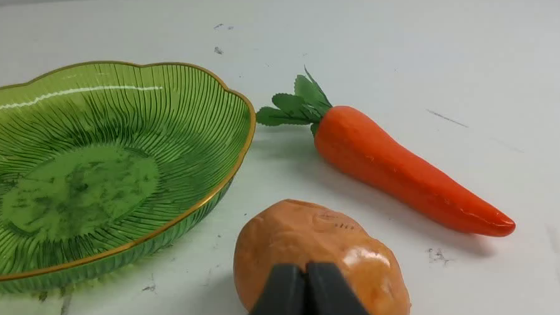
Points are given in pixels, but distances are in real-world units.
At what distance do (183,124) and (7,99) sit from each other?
12.1 cm

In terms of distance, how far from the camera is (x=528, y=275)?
0.298 metres

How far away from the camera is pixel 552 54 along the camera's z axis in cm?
49.5

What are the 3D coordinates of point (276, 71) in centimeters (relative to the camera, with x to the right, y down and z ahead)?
(-0.3, -7.4, 48.6)

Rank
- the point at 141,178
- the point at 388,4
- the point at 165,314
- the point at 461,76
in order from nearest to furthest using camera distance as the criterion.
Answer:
the point at 165,314 → the point at 141,178 → the point at 461,76 → the point at 388,4

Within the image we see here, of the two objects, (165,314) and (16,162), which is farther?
(16,162)

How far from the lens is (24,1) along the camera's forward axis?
0.642 metres

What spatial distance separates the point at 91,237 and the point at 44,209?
0.137 feet

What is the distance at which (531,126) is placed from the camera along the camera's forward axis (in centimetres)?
41.0

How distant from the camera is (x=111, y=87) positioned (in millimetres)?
413

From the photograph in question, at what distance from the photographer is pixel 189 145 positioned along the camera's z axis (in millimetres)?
383

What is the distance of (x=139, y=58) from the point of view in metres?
0.514

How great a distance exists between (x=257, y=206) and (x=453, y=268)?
0.119m

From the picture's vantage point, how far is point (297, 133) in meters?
0.412

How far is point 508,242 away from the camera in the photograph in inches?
12.57

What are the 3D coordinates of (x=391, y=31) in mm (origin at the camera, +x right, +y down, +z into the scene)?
(106, -121, 544)

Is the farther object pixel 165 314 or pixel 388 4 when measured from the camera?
pixel 388 4

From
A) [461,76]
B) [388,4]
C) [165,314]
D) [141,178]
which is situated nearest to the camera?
[165,314]

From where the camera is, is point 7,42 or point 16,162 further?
point 7,42

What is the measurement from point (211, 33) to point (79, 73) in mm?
173

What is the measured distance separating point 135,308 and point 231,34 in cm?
32.7

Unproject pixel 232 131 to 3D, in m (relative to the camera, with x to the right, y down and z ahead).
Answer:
(-0.030, -0.017, 0.364)

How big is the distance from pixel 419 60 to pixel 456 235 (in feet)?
0.704
